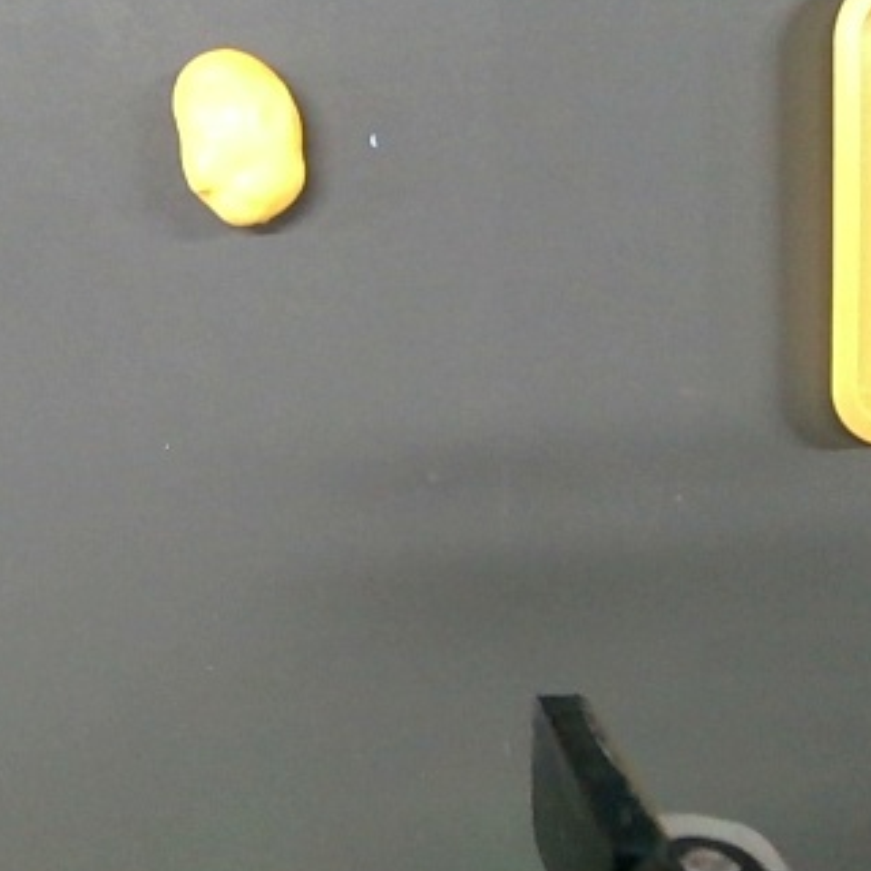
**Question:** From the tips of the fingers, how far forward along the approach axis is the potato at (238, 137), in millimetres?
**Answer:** Roughly 396 millimetres ahead of the tips.

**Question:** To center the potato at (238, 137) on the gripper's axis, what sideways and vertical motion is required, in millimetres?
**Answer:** Go 19 millimetres to the left and 147 millimetres up.

